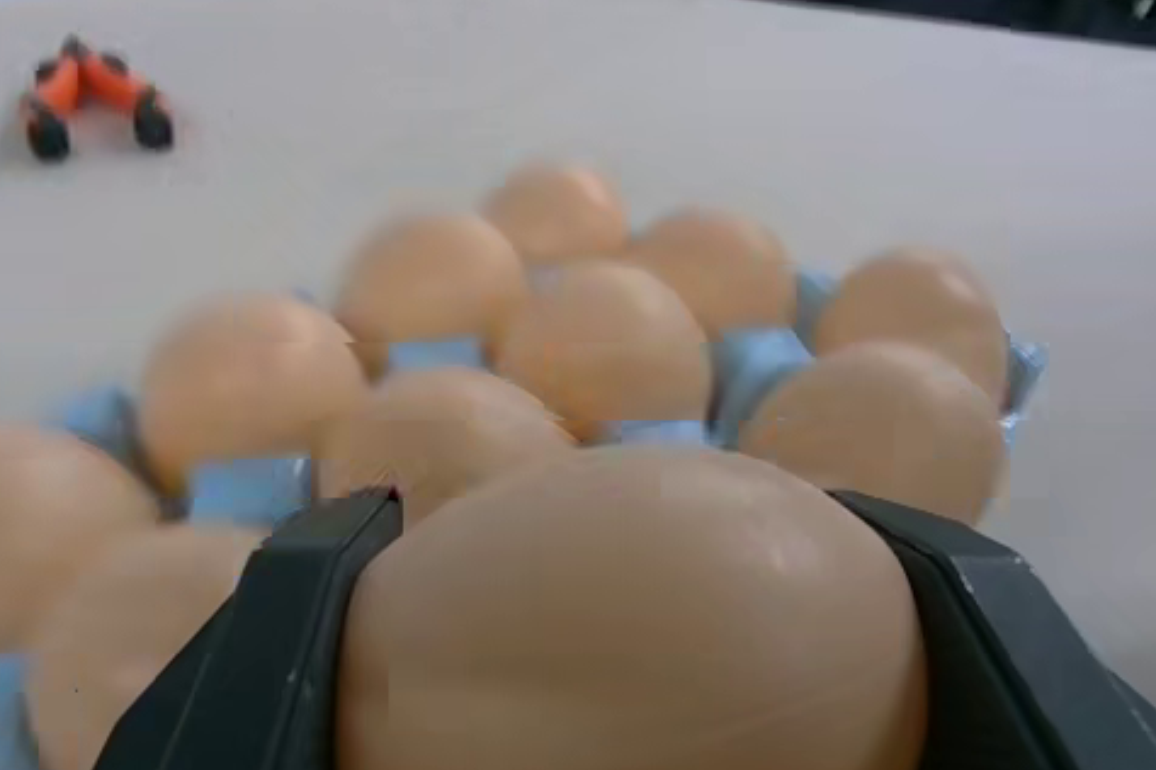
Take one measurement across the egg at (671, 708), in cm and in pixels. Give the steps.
Physical size: about 4.4 cm
Opposite edges: (338, 708), (924, 708)
Size in pixels = 924 - 338 = 586 px
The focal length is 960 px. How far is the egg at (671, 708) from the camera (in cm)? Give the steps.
Distance = focal length * physical size / size in pixels = 960 * 4.4 / 586 = 7.2 cm
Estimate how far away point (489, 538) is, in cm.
7.6
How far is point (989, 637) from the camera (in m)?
0.069
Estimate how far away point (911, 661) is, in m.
0.072
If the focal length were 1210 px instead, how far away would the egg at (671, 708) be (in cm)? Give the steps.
Distance = focal length * physical size / size in pixels = 1210 * 4.4 / 586 = 9.1 cm
